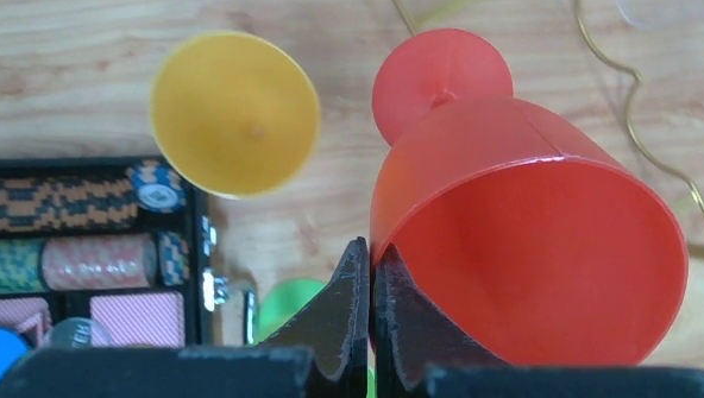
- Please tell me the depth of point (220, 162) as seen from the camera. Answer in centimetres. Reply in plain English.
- It's roughly 27.2 cm from the lens.
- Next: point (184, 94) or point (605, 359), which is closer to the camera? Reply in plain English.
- That's point (605, 359).
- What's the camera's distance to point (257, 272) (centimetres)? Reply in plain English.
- Around 42.6 cm.
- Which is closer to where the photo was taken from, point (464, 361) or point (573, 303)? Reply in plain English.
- It looks like point (464, 361) is nearer.
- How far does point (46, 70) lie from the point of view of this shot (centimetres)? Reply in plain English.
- Approximately 40.5 cm.
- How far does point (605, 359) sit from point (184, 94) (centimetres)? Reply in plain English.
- Close to 22.6 cm.
